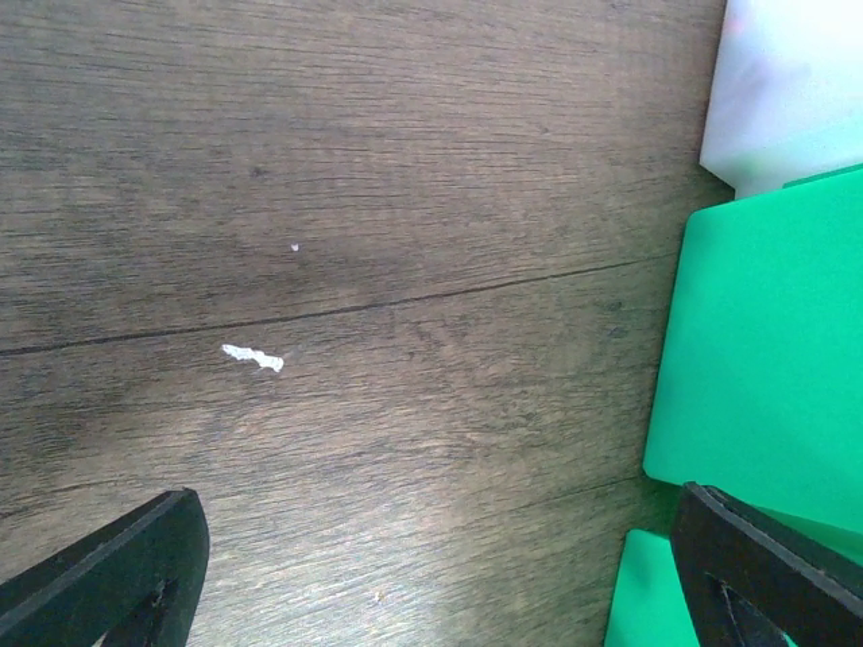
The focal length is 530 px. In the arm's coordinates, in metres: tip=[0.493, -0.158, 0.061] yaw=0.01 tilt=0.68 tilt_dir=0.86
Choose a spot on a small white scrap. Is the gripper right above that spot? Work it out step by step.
Small white scrap: pixel (264, 360)
Going straight down, the gripper lands at: (350, 470)
Error right in the image ~ -0.023 m
Error up in the image ~ 0.029 m
Image right, in the arm's axes = (cos(yaw), sin(yaw)) = (cos(0.01), sin(0.01)) = (1.000, 0.010)
Image up, in the arm's axes = (-sin(yaw), cos(yaw)) = (-0.010, 1.000)
Move = error right * image right + error up * image up = -0.023 * (1.000, 0.010) + 0.029 * (-0.010, 1.000) = (-0.023, 0.029) m
Target = tip + move = (0.493, -0.158) + (-0.023, 0.029) = (0.470, -0.129) m
Distance to move = sqrt((-0.023)**2 + 0.029**2) = 0.037 m
Lined up (within 0.02 m)? 0.037 >= 0.02, so no
